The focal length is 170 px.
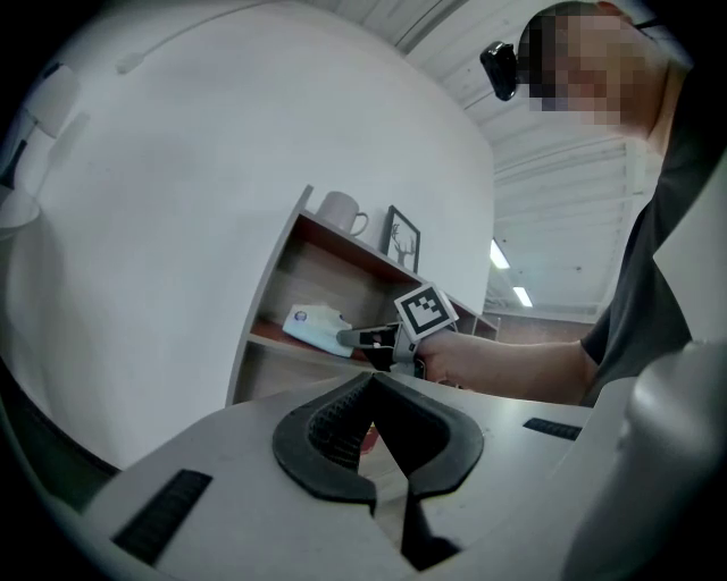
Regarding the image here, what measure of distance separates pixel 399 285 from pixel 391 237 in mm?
133

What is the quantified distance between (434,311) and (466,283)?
0.628 meters

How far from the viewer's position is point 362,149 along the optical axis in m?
0.451

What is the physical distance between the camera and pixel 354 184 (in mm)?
440

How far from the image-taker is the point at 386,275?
0.431m

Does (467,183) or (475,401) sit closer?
(475,401)

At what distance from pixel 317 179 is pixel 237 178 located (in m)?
0.192

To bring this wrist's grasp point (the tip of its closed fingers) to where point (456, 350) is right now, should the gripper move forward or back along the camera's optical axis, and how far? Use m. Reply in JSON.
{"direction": "forward", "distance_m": 0.103}

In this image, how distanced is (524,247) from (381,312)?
3.104 meters

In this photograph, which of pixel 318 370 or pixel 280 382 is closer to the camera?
pixel 280 382

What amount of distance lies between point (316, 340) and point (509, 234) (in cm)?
301.2

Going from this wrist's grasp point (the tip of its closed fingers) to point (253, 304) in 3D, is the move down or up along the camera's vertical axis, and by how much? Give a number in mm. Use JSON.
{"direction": "up", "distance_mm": 32}

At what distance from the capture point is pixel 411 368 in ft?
0.781

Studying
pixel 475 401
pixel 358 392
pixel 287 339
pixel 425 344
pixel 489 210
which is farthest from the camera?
pixel 489 210

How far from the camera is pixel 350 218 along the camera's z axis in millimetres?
341

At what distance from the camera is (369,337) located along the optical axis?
26.6 cm

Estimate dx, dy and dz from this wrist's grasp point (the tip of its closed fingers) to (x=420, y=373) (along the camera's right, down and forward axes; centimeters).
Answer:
(7.1, 7.1, 12.4)

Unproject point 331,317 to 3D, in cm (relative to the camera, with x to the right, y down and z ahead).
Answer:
(-6.8, 5.1, 31.6)

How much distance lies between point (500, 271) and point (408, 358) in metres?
4.029

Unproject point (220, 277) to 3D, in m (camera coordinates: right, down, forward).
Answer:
(-0.301, -0.026, 0.290)

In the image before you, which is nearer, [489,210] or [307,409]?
[307,409]

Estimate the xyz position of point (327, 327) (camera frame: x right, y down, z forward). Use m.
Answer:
(-0.073, 0.069, 0.307)

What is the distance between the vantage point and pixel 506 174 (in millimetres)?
1304

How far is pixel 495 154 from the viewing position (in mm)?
1173

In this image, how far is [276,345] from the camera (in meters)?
0.242

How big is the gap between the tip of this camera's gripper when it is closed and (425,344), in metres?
0.139

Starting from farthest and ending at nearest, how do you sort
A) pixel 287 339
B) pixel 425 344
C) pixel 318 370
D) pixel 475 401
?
pixel 318 370, pixel 287 339, pixel 425 344, pixel 475 401
